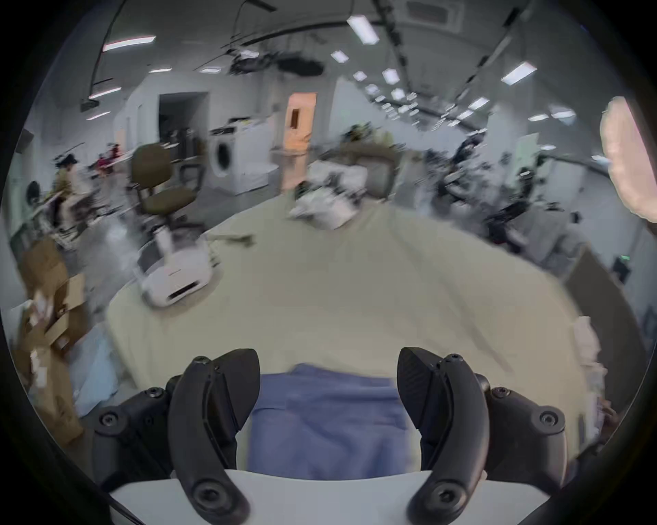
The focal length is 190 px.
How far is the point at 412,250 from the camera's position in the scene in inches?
24.93

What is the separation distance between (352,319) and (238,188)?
2183 millimetres

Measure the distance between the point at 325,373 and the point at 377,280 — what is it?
0.279m

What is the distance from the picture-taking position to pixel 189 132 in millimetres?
4274

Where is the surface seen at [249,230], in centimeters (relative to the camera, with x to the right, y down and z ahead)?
(-26.6, -10.9, 60.8)

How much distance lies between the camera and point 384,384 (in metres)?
0.277

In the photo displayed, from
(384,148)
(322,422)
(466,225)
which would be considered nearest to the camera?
(322,422)

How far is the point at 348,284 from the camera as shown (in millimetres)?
463

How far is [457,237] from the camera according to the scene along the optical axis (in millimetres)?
805

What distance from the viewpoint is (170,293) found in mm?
315

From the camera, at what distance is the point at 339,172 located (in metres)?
0.897

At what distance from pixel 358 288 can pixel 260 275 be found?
0.237 m

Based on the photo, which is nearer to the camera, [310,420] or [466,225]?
[310,420]

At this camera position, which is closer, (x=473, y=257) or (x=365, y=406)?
(x=365, y=406)

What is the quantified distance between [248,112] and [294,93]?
179.4 centimetres

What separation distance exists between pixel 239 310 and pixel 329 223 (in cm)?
42.9

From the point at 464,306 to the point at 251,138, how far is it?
95.50 inches

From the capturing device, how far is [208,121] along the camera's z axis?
4342mm

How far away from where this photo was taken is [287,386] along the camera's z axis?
0.805 feet

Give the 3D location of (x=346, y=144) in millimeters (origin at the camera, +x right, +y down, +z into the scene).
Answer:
(156, -1048, 1509)

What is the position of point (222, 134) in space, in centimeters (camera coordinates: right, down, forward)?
(-123.8, -149.6, 171.5)

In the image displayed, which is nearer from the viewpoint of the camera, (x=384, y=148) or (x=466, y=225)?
(x=384, y=148)

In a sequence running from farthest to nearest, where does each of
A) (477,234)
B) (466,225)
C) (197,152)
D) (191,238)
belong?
1. (197,152)
2. (466,225)
3. (477,234)
4. (191,238)
